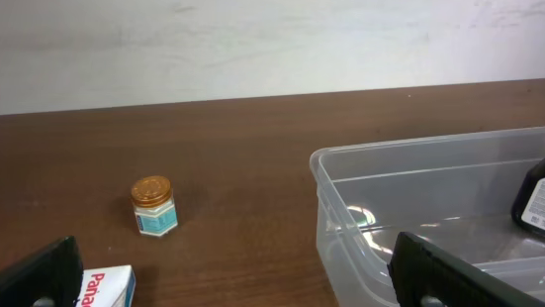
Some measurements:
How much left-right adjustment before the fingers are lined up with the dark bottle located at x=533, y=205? 10.8 in right
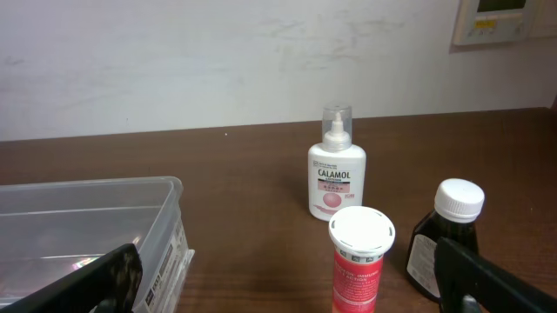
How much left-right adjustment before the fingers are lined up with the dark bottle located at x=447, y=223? 5.1 in right
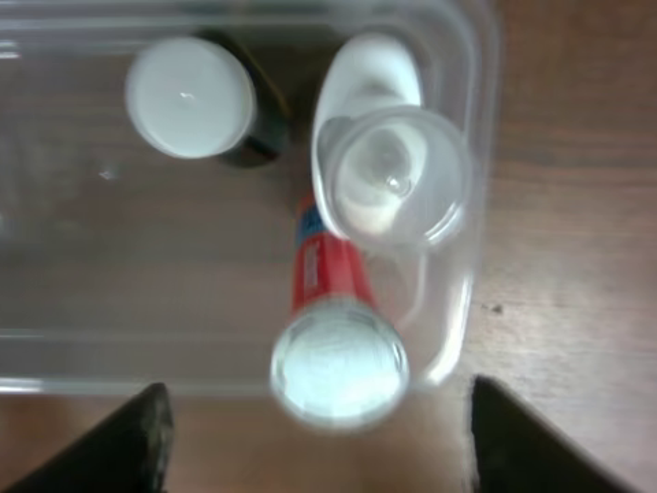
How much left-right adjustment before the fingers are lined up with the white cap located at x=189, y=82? 1.1 in left
